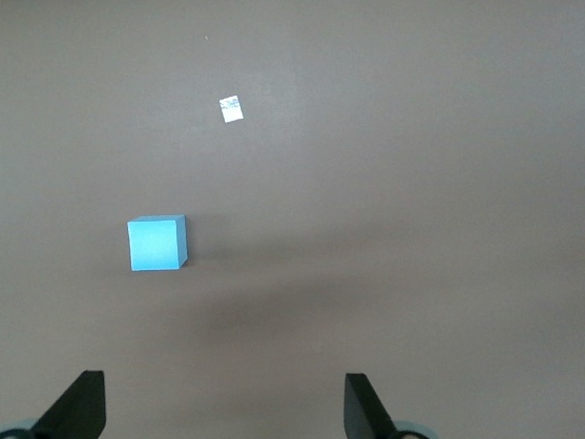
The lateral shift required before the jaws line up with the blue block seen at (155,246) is 0.11 meters left.
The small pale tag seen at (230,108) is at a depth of 0.52 meters.
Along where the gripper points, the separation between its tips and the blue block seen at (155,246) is 0.33 meters.
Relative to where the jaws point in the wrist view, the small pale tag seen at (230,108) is 0.18 meters up.
